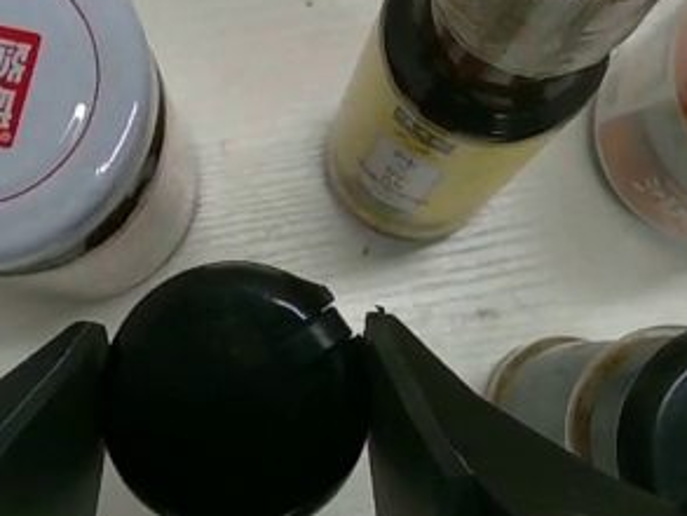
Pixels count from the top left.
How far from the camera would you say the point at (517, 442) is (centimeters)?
9.5 cm.
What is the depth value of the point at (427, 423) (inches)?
3.9 in.
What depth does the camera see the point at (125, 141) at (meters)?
0.152 m.
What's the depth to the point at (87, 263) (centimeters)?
18.1 cm.
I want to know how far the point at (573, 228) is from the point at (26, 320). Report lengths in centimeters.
14.7 cm.
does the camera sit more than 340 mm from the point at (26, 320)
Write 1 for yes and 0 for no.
0
